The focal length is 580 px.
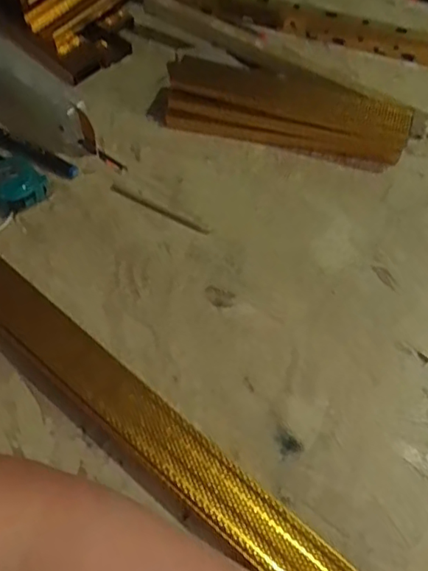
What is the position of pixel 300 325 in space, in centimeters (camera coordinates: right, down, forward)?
(9.0, 4.1, 60.8)

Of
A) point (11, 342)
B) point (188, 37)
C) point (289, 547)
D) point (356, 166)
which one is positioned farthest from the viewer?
point (188, 37)

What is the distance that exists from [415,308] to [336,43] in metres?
0.41

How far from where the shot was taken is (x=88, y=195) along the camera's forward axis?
0.68 meters

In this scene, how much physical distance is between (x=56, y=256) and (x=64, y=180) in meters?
0.10

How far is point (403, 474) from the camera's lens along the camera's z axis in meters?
0.55

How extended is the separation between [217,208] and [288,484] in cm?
30.7

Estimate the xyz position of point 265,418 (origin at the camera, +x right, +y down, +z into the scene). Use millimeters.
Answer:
(50, 128, 570)

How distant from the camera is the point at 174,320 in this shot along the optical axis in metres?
0.61

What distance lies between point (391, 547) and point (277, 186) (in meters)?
0.39

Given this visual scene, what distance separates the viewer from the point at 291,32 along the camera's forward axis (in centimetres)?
82.1

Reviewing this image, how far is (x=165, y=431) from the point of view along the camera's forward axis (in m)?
0.53

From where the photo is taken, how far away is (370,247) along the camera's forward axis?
662 millimetres

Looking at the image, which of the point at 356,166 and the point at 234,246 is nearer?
the point at 234,246

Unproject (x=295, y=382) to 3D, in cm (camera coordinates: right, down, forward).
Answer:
(8.1, 9.6, 58.5)

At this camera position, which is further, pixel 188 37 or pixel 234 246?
pixel 188 37

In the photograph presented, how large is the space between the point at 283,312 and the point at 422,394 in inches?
6.26

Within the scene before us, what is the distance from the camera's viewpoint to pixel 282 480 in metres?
0.54

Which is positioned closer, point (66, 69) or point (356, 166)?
point (356, 166)

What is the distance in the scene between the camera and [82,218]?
0.66 meters

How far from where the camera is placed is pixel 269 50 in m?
0.77

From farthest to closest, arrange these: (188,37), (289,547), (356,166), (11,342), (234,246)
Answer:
(188,37) > (356,166) > (234,246) > (11,342) > (289,547)

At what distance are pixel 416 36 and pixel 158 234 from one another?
459 millimetres
